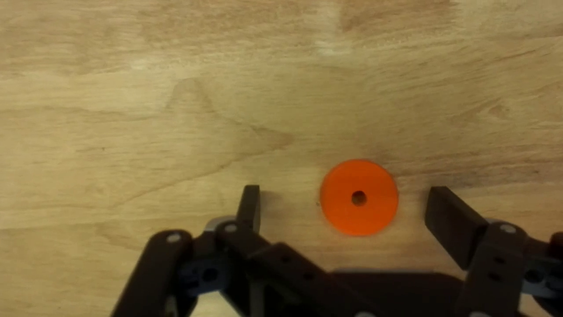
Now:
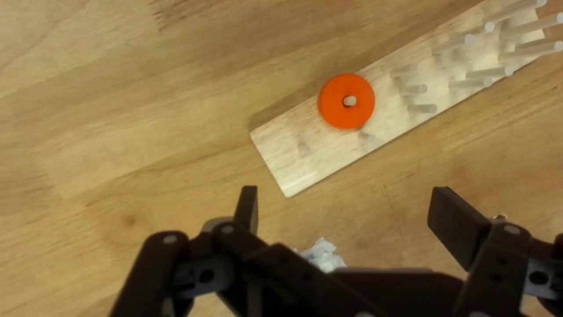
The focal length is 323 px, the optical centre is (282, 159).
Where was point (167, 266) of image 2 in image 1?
on the gripper
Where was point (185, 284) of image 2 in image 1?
on the gripper
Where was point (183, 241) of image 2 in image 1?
on the gripper
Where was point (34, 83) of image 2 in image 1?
[188, 216]
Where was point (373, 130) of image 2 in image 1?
out of view
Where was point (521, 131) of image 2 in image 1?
out of view
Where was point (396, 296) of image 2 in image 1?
on the gripper
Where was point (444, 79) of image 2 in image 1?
out of view
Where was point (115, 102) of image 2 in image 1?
hidden
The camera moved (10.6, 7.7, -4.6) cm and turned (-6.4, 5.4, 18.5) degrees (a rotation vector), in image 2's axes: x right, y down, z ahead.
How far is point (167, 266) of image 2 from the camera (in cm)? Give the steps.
Same point in image 1: it moves with the camera, so can't triangulate
Depth ≈ 9.4 cm
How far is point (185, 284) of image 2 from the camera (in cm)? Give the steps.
Same point in image 1: it moves with the camera, so can't triangulate
Depth ≈ 10.9 cm
